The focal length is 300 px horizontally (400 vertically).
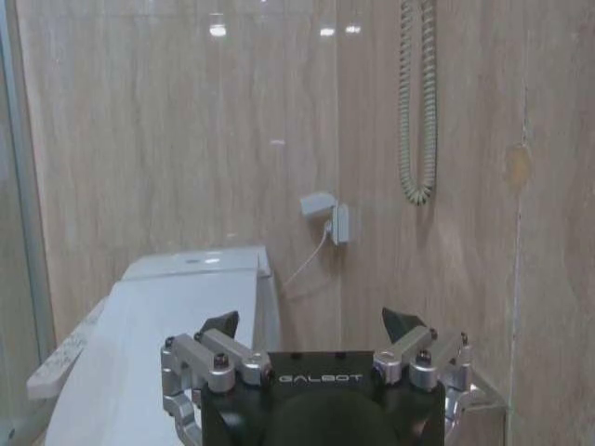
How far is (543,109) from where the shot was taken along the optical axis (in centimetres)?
24.5

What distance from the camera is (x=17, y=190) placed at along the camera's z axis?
954mm

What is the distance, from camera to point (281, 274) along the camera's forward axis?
41.12 inches

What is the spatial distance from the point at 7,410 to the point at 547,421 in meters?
1.362

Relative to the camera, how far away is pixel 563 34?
0.753 ft

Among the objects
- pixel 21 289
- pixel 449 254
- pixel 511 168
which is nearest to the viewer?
pixel 511 168

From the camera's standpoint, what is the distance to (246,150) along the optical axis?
1027 mm

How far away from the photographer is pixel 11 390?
951 mm

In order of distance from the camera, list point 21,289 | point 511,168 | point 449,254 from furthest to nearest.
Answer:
1. point 21,289
2. point 449,254
3. point 511,168

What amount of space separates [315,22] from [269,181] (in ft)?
1.438

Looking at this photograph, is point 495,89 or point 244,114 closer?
point 495,89

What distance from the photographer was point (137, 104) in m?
0.994

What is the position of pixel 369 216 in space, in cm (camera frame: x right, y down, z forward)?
(16.5, -1.8, 71.1)

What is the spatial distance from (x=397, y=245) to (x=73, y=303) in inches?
40.47

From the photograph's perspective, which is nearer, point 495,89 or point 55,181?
point 495,89

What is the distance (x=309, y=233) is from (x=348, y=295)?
0.716 ft

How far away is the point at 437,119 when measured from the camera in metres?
0.392

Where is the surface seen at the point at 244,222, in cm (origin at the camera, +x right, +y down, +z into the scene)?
(-19.2, -1.2, 103.4)

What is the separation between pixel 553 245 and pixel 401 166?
0.287 metres

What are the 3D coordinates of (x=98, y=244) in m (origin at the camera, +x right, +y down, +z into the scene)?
(-0.666, 0.044, 0.983)

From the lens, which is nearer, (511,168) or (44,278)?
(511,168)

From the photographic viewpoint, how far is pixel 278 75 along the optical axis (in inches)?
40.33

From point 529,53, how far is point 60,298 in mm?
1246
